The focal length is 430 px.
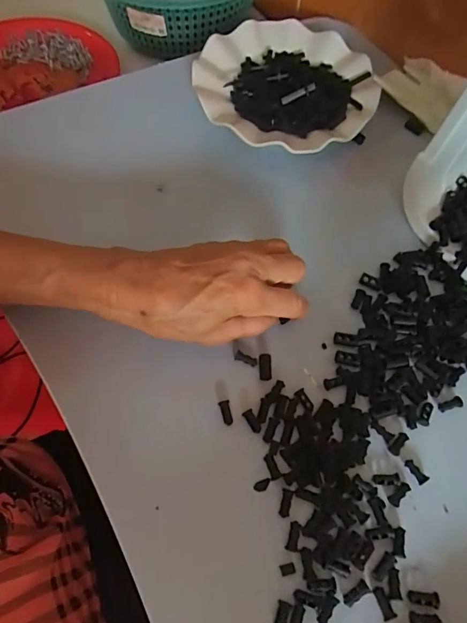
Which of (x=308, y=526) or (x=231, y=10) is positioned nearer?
(x=308, y=526)

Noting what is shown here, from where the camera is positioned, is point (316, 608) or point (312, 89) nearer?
point (316, 608)

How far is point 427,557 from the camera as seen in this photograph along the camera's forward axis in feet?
0.855

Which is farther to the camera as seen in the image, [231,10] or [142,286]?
[231,10]

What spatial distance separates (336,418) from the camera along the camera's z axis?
296 millimetres

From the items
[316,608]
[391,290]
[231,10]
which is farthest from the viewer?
[231,10]

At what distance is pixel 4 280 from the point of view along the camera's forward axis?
27.8 cm

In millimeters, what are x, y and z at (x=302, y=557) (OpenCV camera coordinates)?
(42, 148, 258)

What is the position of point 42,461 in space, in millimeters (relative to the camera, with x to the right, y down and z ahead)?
(-180, 141, 401)

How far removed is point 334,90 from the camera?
42.1 centimetres

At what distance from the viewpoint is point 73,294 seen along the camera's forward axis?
27.2 centimetres

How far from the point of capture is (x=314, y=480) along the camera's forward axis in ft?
0.910

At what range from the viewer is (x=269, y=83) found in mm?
430

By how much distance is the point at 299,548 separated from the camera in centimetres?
26.0

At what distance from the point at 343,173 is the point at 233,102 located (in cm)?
13.4

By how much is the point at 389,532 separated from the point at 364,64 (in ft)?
1.406

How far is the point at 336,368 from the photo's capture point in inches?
12.39

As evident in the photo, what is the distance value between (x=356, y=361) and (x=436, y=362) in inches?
2.26

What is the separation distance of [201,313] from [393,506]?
0.568ft

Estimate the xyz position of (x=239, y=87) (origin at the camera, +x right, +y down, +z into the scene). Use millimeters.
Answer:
(6, -223, 427)

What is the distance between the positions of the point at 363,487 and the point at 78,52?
633 mm

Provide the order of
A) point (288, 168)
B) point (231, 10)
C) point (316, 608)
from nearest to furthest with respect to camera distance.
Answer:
point (316, 608) < point (288, 168) < point (231, 10)

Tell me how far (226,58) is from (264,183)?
0.169 meters
